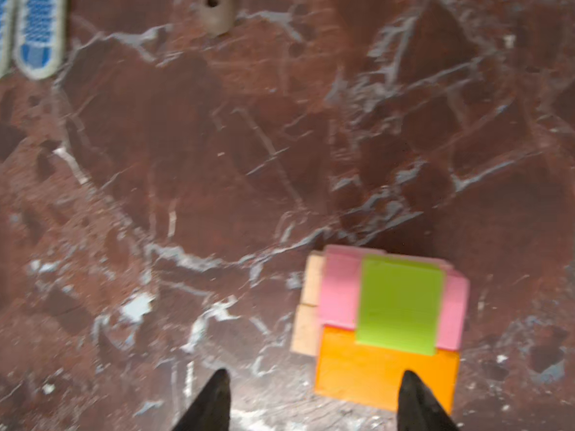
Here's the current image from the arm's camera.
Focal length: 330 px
If the picture were mirrored top-to-bottom, would the tan scoop handle at x=217, y=1 then sit nearer the bottom edge than the orange block at x=359, y=372? Yes.
Suppose the picture is mirrored top-to-bottom. Is the tan scoop handle at x=217, y=1 then to the right or left of the orange block at x=359, y=372? Left.
